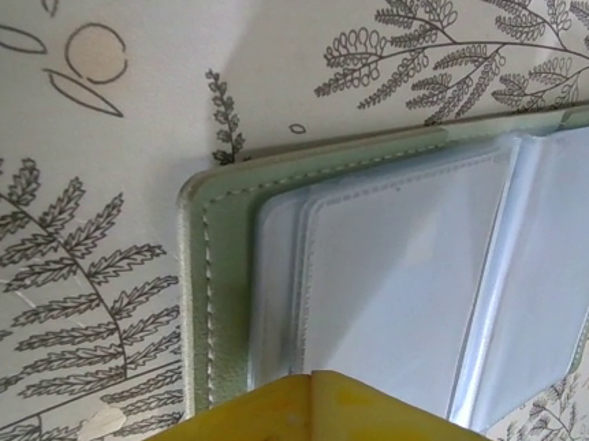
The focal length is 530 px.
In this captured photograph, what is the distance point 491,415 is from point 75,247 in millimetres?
141

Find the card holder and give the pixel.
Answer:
(414, 238)

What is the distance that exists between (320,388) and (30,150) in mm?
54

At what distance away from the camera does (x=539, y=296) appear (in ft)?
0.50

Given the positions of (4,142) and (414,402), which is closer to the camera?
(4,142)

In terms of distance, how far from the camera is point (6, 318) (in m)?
0.07

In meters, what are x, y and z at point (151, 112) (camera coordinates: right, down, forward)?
(-0.019, -0.015, 0.071)

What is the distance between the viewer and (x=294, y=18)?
0.08m

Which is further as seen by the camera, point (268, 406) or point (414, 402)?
point (414, 402)

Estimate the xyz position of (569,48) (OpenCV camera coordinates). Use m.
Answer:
(0.066, -0.042, 0.126)

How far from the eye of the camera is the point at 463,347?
0.14 meters

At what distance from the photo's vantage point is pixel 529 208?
0.13 meters

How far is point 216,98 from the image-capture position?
0.08m

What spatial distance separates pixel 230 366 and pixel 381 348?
0.115ft

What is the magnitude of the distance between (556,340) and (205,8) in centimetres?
15.9

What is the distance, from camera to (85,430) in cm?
8.6

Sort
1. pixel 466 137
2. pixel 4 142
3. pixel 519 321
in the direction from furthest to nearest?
pixel 519 321, pixel 466 137, pixel 4 142

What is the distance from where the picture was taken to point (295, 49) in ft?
0.27
